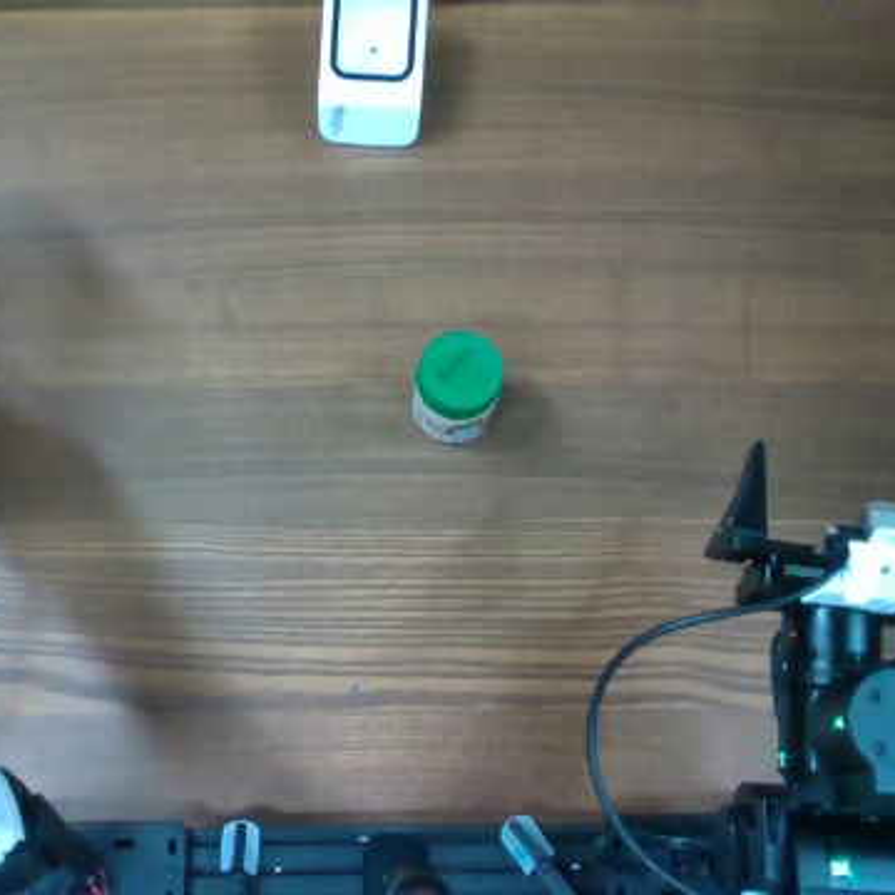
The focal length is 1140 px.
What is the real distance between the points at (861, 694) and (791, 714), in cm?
8.6
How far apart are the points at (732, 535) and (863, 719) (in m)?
0.14
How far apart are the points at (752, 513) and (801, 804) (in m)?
0.17
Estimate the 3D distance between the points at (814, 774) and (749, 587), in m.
0.12
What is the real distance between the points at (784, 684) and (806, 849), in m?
0.10
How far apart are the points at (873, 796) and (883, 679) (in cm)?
6.0
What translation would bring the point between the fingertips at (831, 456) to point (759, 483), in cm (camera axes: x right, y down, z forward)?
-5.5, 1.7, -2.3
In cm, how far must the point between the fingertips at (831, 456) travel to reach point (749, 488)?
7.1
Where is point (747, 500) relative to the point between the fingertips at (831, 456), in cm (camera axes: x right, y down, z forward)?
-6.7, 2.7, -3.3
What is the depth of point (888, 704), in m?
0.59
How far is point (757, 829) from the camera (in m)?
0.66
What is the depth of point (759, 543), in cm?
68.6
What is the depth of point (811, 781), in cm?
67.3
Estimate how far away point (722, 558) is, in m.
0.72
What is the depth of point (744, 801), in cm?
72.2
